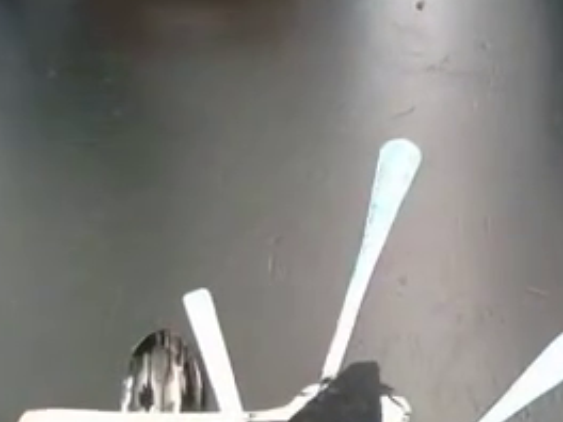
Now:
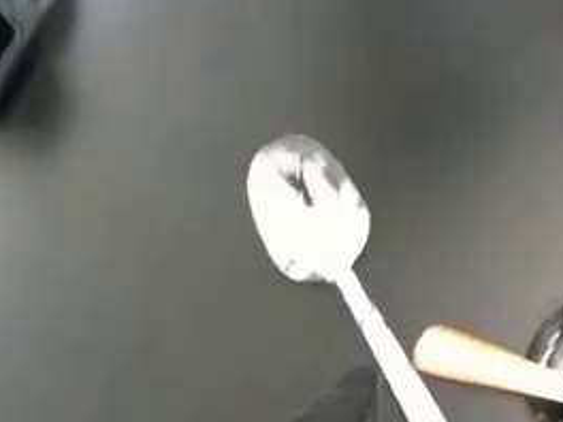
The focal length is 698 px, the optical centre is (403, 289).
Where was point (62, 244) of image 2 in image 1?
out of view
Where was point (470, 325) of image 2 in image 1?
[57, 400]
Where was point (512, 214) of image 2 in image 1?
[76, 285]
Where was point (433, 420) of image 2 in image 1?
out of view
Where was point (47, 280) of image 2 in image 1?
out of view
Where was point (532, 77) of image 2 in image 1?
[68, 161]
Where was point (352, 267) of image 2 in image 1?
out of view
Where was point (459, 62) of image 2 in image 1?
out of view
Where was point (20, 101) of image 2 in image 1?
out of view
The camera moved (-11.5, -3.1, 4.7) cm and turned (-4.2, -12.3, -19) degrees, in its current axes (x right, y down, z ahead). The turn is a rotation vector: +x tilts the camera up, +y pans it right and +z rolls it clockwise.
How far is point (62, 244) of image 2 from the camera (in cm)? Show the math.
In image 1: out of view, so can't triangulate
Depth by eye ≈ 29.5 cm
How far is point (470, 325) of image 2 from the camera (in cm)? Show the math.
In image 1: (57, 400)
Lens distortion: small
Corrected for the turn = (57, 400) rotated by (4.2, 12.3, 19) degrees = (219, 257)
Disparity in x = 219 - 470 = -251 px
Pixels from centre = 219 - 403 = -184 px
Depth = (focal length · move right - pixels from centre · move ahead) / disparity = (698 · (-11.5) - (-184) · 4.7) / (-251) = (-8027 - (-864.8)) / (-251) = -7162.2 / (-251) = 28.5 cm
